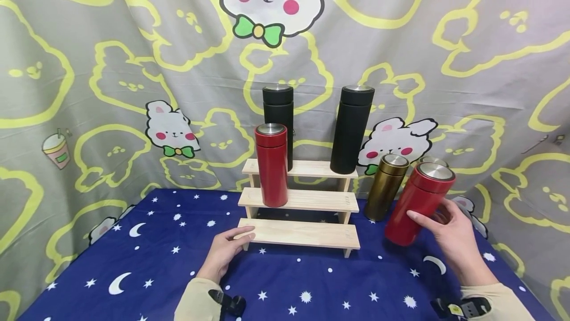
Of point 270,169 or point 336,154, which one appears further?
point 336,154

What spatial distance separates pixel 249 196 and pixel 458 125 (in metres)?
0.55

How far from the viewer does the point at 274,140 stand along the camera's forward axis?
1.323ft

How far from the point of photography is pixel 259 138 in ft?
1.31

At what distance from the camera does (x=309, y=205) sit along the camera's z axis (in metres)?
0.51

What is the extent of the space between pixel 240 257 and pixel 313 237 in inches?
7.38

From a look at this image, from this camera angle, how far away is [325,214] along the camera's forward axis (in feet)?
2.04

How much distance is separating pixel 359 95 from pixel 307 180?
322 millimetres

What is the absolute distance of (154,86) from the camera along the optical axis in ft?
1.69

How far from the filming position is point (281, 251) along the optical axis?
0.51m

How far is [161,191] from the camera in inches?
27.36

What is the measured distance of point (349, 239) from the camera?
1.602ft

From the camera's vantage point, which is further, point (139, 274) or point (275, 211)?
point (275, 211)

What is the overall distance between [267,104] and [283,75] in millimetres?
89

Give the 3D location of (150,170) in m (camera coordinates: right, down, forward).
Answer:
(-0.436, 0.035, 0.671)

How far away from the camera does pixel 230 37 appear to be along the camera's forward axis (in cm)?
42.4

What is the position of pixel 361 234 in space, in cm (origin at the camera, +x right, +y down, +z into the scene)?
(20.6, 21.9, 55.9)

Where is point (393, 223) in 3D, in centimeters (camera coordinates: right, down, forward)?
(24.4, 15.4, 46.5)

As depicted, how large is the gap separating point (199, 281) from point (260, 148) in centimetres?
29.8

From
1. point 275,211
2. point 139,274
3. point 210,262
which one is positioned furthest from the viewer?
point 275,211

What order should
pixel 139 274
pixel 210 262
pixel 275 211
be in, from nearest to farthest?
pixel 210 262 → pixel 139 274 → pixel 275 211

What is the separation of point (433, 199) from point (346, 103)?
0.857 feet

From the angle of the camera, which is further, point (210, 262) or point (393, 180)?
point (393, 180)
